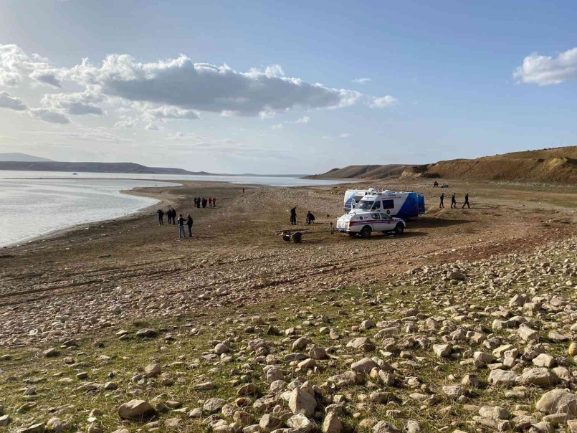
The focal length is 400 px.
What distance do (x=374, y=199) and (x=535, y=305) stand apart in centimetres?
2414

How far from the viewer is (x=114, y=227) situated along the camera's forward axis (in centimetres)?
3601

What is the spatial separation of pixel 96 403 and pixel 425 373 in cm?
453

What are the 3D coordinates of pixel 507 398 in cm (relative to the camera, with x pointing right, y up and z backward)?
(252, -209, -456)

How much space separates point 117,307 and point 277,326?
5987 millimetres

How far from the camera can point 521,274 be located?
452 inches

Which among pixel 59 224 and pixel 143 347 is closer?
pixel 143 347

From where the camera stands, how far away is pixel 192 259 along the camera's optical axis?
21.1 metres

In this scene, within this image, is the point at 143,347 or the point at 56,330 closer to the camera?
the point at 143,347

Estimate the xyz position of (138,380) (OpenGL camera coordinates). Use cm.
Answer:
(-230, -252, -611)

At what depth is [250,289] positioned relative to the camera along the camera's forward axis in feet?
43.2

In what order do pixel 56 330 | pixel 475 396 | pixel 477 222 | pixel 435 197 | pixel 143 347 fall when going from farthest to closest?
pixel 435 197 → pixel 477 222 → pixel 56 330 → pixel 143 347 → pixel 475 396

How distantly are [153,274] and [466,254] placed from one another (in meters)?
13.5

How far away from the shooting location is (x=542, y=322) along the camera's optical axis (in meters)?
7.03

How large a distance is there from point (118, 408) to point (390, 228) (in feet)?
79.9

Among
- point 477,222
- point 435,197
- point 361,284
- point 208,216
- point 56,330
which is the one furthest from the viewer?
point 435,197

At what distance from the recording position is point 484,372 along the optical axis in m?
5.27

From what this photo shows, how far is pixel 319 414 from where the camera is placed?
4.57 m

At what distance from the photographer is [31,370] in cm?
720

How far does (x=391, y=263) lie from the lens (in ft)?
53.7

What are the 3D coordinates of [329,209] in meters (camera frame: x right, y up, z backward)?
(5.10, 0.84, -49.61)

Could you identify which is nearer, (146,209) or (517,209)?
(517,209)

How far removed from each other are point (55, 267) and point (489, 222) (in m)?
29.2
